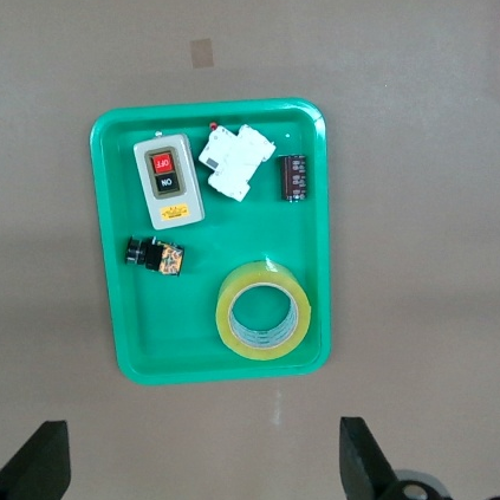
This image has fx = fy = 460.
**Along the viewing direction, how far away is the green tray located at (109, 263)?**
21.0 inches

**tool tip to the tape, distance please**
16.7 inches

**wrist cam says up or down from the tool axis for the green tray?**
up

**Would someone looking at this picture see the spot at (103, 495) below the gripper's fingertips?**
yes

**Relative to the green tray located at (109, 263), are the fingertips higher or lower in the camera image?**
lower

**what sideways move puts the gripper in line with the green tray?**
5.4 inches left

